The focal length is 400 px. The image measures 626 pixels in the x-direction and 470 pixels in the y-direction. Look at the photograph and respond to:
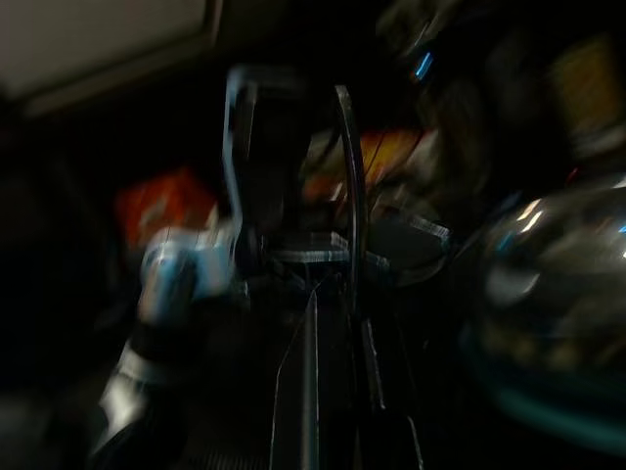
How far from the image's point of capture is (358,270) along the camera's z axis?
0.303ft

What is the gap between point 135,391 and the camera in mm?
324

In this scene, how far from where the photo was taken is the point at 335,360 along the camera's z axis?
7.6cm

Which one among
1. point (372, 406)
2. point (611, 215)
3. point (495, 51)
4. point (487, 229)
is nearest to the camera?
point (372, 406)

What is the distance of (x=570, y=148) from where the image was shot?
54.1cm

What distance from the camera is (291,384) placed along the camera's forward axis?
0.234 ft

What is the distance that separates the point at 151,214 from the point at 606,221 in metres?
0.899

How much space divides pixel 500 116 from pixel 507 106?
1.5cm

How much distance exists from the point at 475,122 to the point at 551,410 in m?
0.422

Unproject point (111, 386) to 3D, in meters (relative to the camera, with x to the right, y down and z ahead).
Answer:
(-0.172, 0.134, 0.337)

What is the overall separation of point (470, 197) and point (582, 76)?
0.666 feet

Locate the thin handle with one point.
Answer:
[351,195]

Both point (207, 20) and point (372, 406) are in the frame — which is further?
point (207, 20)

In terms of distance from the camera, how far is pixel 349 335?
0.268ft

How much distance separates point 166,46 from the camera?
0.901 metres

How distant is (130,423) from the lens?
0.313m

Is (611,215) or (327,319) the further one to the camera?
(611,215)

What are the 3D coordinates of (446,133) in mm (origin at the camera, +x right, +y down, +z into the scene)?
(200, -141, 588)
